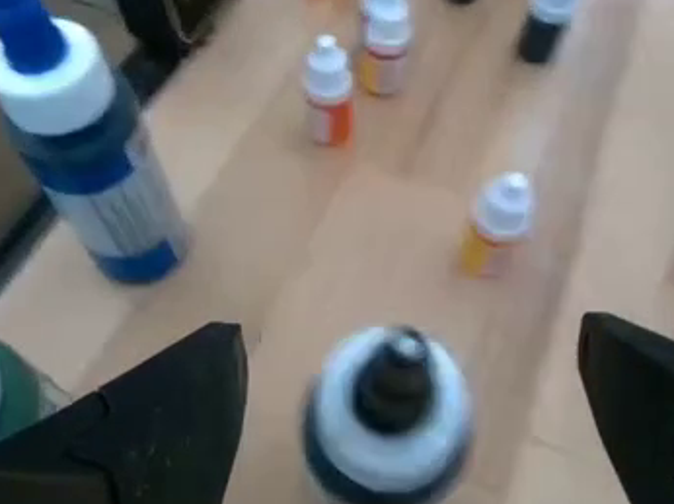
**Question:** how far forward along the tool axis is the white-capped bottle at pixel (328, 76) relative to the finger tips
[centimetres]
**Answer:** around 14.2 centimetres

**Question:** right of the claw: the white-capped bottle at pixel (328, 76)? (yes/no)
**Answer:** no

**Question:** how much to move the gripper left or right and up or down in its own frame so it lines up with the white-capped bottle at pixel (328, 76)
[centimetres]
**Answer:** 2.1 centimetres to the left / 2.5 centimetres up

